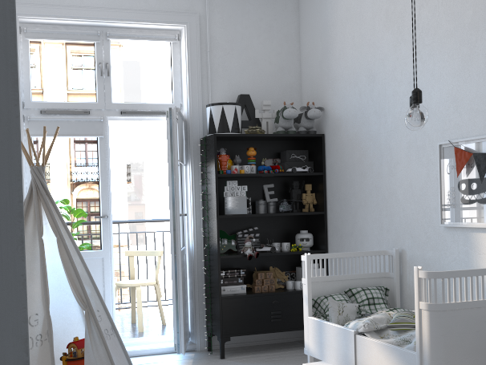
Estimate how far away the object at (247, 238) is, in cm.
564.1
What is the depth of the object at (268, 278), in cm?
566.1
